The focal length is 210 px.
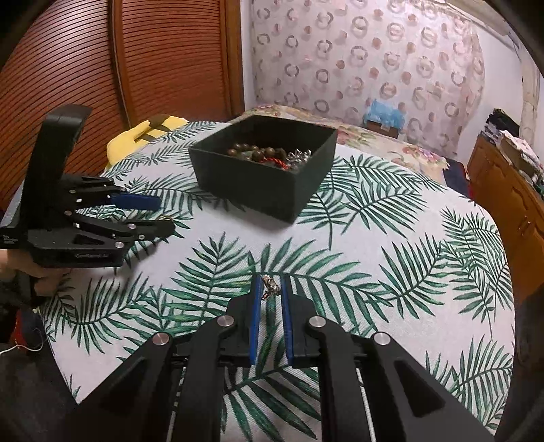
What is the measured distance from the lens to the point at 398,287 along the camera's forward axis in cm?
14.8

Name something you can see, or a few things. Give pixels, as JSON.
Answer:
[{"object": "slatted wooden door", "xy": [101, 68]}]

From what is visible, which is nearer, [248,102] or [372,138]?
[372,138]

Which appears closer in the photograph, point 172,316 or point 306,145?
point 172,316

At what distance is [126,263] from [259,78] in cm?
236.7

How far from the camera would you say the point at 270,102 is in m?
2.013

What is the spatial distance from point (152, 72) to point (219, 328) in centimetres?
108.8

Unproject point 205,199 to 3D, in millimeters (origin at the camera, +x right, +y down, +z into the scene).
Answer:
(-75, -34, 230)

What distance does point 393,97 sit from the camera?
1394mm

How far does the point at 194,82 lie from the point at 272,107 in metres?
0.591

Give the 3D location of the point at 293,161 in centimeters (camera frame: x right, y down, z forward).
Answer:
(2.6, -7.8, 23.0)

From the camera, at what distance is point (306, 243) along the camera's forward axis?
0.603ft

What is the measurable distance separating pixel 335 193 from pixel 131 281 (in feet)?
0.770

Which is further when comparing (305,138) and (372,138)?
(372,138)

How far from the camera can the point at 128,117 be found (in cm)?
66.3

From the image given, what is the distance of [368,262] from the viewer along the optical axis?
16.7 centimetres

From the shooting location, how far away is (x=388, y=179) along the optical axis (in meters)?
0.255

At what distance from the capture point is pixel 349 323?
13.2 centimetres
